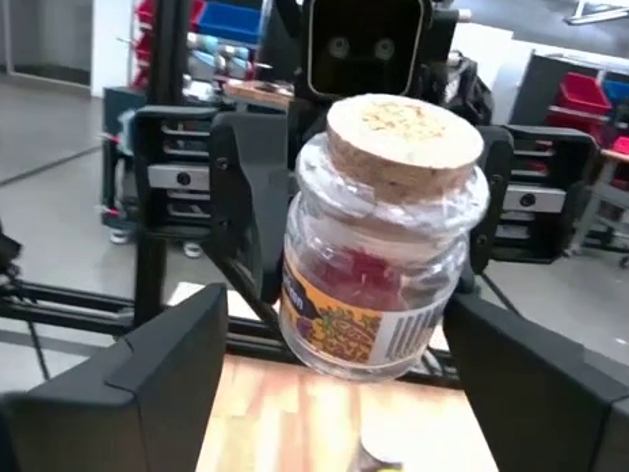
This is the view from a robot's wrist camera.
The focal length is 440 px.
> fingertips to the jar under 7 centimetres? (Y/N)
Y.
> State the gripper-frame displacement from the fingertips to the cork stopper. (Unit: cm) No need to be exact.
Should be 1 centimetre to the right, 4 centimetres up and 2 centimetres back.
